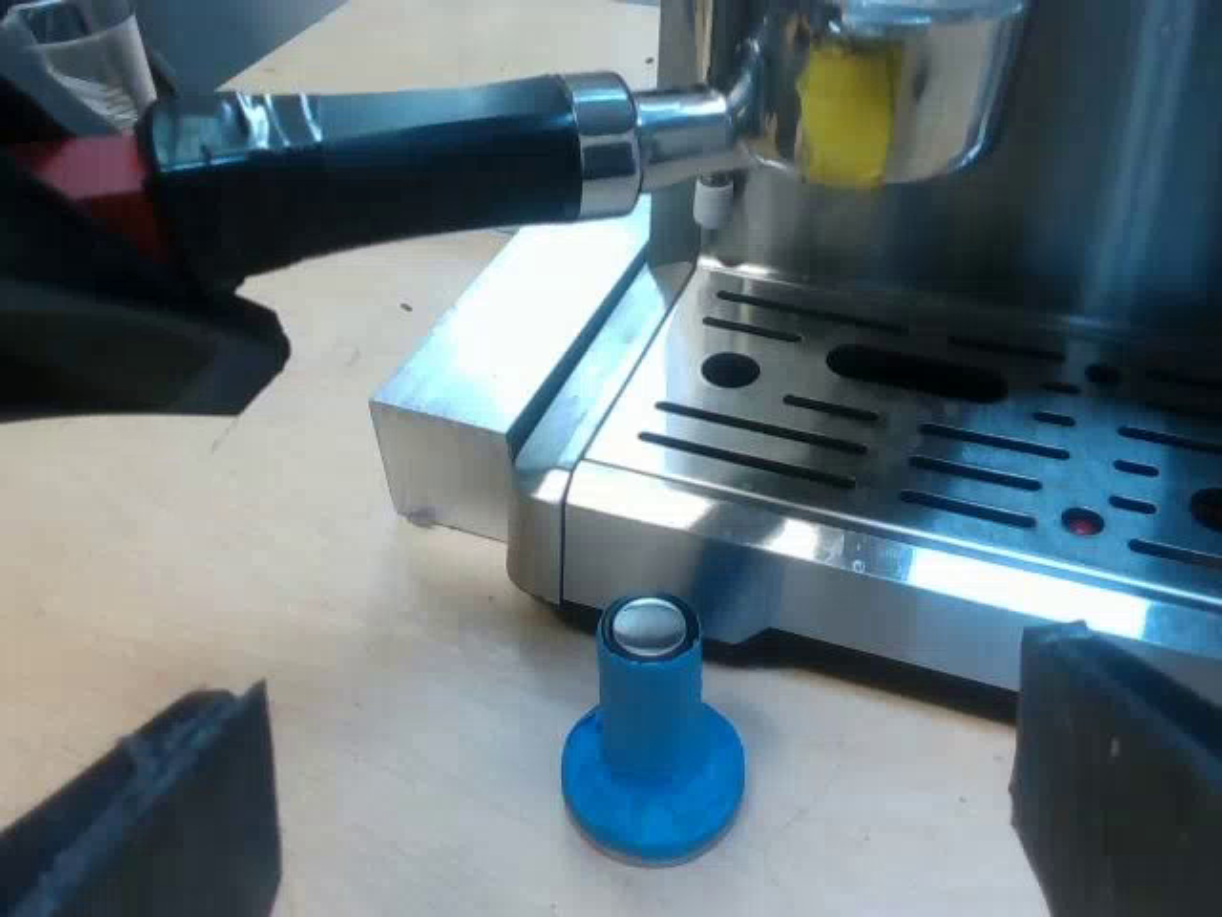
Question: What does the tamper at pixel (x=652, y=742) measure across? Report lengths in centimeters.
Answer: 4.6 centimeters

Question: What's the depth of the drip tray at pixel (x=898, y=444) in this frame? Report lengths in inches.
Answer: Looks like 13.6 inches.

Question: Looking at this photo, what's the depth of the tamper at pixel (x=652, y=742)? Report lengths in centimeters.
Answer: 29.4 centimeters, roughly.

